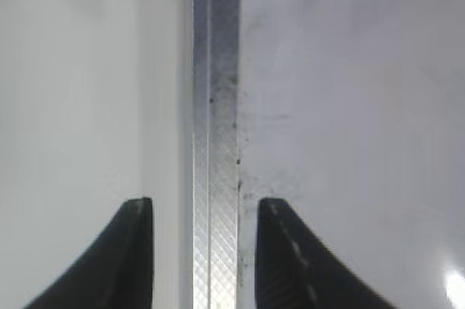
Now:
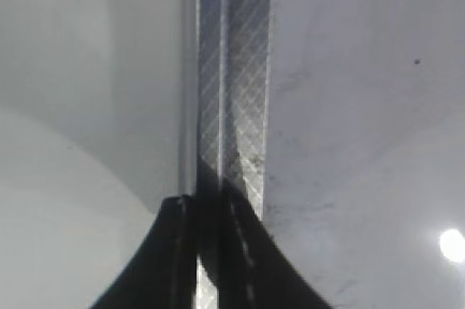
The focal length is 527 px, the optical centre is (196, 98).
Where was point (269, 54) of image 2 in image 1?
[241, 5]
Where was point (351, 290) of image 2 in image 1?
[307, 190]
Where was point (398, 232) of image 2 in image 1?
[339, 146]
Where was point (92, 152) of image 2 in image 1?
[123, 74]
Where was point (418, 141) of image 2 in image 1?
[348, 75]
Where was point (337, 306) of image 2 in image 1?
[296, 202]
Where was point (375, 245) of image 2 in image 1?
[322, 155]
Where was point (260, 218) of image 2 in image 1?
[238, 126]
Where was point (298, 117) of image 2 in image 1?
[263, 53]
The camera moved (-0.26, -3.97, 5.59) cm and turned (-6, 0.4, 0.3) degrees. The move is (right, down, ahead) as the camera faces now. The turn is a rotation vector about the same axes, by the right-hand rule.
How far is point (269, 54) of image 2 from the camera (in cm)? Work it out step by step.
Match in image 1: (241, 5)
Lens distortion: small
With the camera's turn undone = (241, 5) rotated by (6, -0.4, -0.3) degrees = (238, -53)
Disparity in y = -53 - 54 = -107 px
Pixels from centre = -53 - 98 = -151 px
Depth = (focal length * move down - pixels from centre * move ahead) / disparity = (527 * (-3.97) - (-151) * 5.59) / (-107) = (-2092.19 - (-844.09)) / (-107) = -1248.1 / (-107) = 11.7 cm
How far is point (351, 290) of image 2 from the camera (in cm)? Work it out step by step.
Match in image 1: (307, 190)
Lens distortion: small
With the camera's turn undone = (307, 190) rotated by (6, -0.4, -0.3) degrees = (302, 133)
Disparity in y = 133 - 290 = -157 px
Pixels from centre = 133 - 98 = 35 px
Depth = (focal length * move down - pixels from centre * move ahead) / disparity = (527 * (-3.97) - 35 * 5.59) / (-157) = (-2092.19 - 195.65) / (-157) = -2287.84 / (-157) = 14.6 cm
